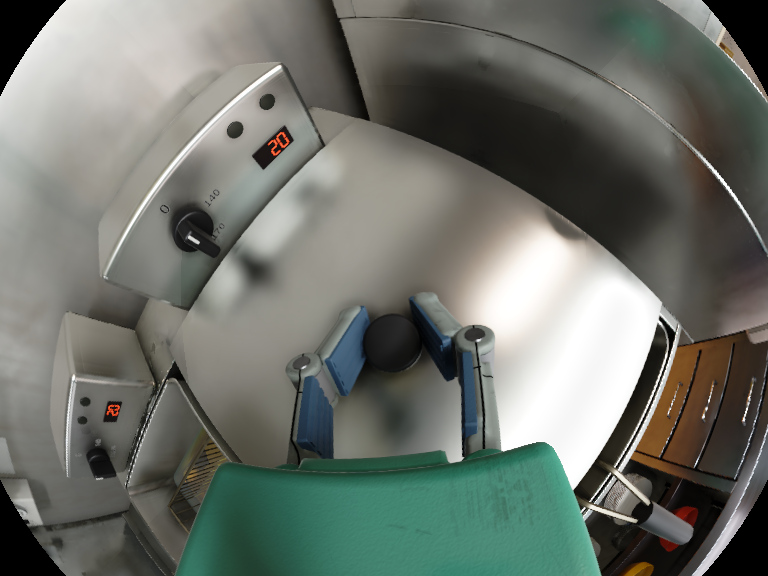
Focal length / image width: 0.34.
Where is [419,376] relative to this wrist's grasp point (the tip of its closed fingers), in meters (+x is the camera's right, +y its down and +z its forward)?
(0.016, 0.027, 0.008)

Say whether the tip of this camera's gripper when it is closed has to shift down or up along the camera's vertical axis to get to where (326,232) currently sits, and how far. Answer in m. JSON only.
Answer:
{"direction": "up", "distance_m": 0.058}

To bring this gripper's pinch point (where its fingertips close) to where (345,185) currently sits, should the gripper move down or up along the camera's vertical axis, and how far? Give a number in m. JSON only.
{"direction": "up", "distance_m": 0.095}

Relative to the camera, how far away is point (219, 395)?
14.9 cm

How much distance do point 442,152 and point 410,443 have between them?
19.6cm

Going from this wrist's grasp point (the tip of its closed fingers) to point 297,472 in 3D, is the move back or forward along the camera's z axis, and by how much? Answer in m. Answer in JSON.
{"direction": "back", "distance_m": 0.086}

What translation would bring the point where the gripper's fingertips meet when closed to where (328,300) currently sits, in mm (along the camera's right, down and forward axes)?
(-37, -13, 29)

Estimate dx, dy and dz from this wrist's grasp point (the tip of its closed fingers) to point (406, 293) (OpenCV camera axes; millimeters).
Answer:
(9, -17, 22)

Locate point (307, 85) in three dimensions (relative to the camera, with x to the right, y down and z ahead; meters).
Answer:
(-0.103, -0.271, 0.262)

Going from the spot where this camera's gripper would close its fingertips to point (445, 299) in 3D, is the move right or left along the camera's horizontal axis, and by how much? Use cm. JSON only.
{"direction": "right", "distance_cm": 3.1}

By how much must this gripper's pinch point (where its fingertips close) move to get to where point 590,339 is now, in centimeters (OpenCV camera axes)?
(12.1, 1.1, -0.6)

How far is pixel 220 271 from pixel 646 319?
321 mm

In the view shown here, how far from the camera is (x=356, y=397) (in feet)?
0.443

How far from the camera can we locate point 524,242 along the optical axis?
0.144 meters

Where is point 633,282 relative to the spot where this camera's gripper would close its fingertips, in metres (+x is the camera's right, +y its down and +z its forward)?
(0.171, -0.024, -0.005)

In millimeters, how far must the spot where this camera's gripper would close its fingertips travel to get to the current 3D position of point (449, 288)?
43

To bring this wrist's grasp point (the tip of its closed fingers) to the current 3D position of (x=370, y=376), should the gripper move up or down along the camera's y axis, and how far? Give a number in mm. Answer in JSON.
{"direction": "down", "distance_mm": 29}

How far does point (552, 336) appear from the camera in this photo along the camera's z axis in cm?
12.5

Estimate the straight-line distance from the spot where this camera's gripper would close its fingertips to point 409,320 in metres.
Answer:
0.012

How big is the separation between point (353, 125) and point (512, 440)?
264 millimetres
